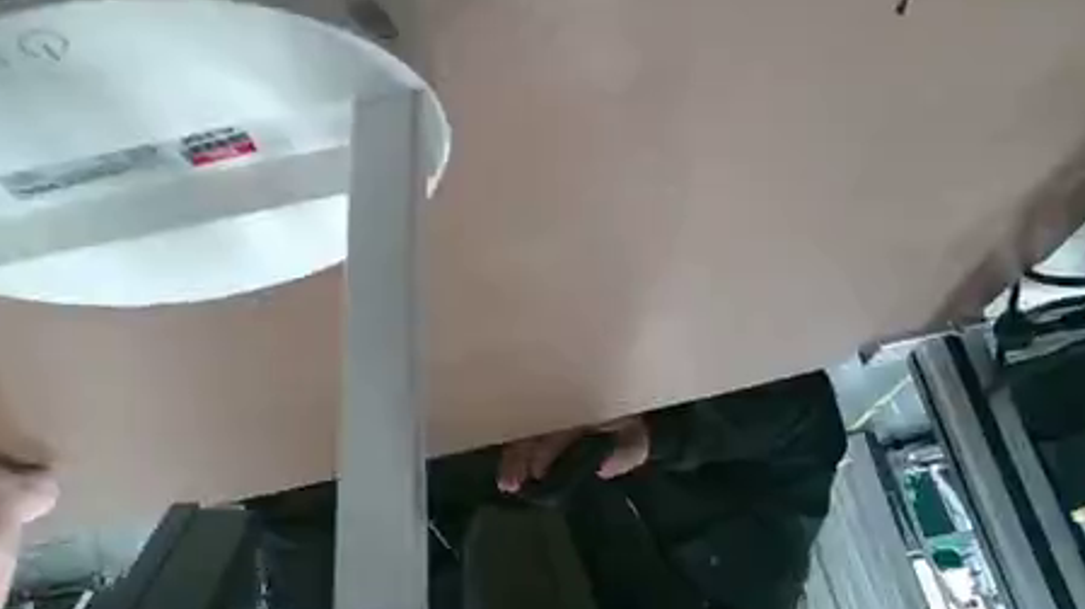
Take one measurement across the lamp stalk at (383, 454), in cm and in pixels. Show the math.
Actual size ≈ 1.3 cm
Endpoints: (338, 456), (425, 454)
Apparent size = √((425 - 338)² + (456 - 454)²) = 87 px
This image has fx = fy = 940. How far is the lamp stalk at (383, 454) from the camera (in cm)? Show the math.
Distance from the camera = focal length · actual size / apparent size = 940 · 1.3 / 87 = 14.0 cm
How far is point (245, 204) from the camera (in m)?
0.203
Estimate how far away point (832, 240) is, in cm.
39.8
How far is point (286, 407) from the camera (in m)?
0.479
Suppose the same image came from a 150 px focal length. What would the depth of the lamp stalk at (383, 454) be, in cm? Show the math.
Distance from the camera = focal length · actual size / apparent size = 150 · 1.3 / 87 = 2.2 cm
